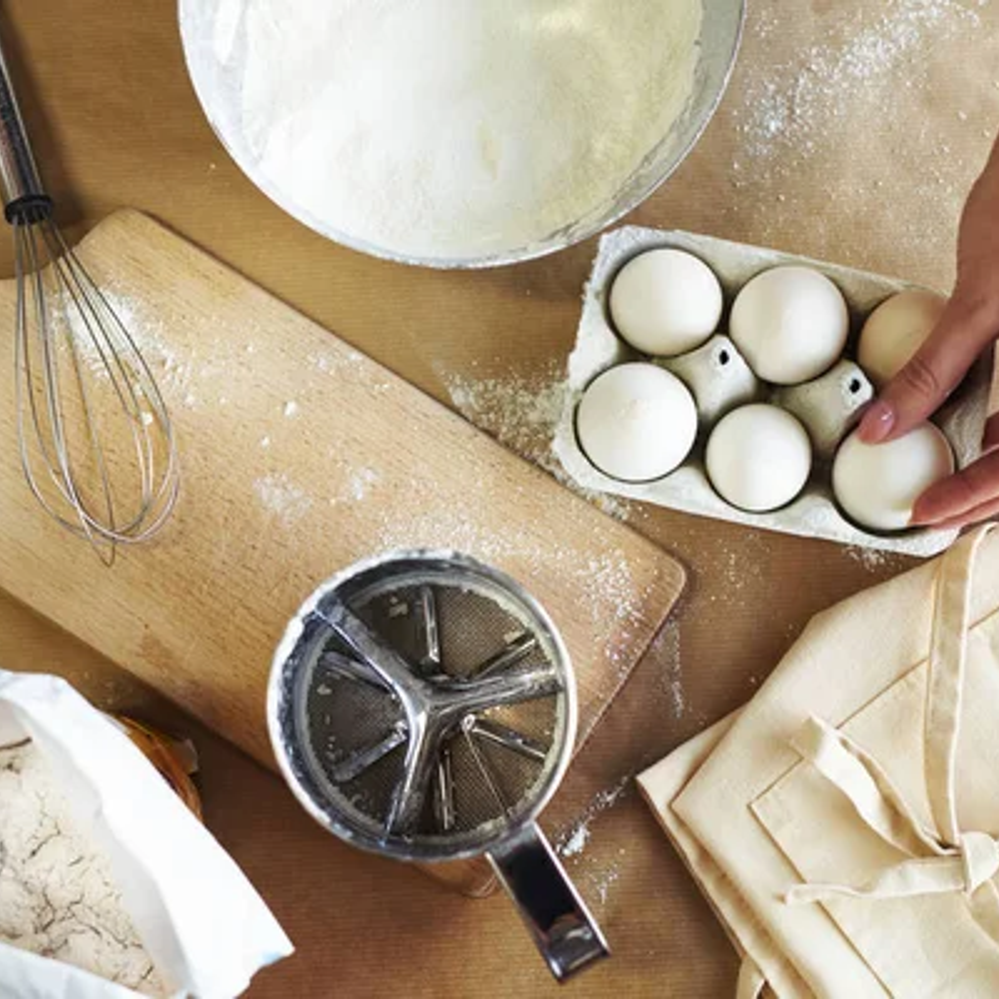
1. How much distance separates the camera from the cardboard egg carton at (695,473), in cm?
59.6 centimetres.
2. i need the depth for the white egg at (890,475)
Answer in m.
0.576 metres.
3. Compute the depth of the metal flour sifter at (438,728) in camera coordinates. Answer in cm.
59.6 centimetres.
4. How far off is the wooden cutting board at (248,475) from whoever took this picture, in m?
0.636 metres.
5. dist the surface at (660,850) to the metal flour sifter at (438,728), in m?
0.108 metres.
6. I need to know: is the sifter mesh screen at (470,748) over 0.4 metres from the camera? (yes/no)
Yes.
